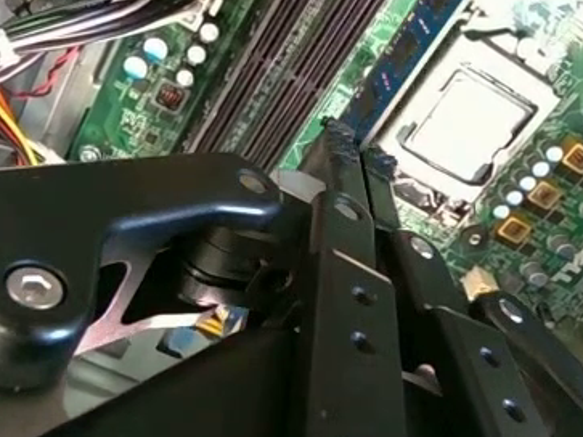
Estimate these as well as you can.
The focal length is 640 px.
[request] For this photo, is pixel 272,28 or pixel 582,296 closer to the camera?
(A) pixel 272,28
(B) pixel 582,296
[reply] (A) pixel 272,28
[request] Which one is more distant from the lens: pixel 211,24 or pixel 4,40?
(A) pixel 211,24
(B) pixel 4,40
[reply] (A) pixel 211,24
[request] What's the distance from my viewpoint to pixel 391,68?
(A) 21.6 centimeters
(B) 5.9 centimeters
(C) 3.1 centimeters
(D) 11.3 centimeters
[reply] (A) 21.6 centimeters
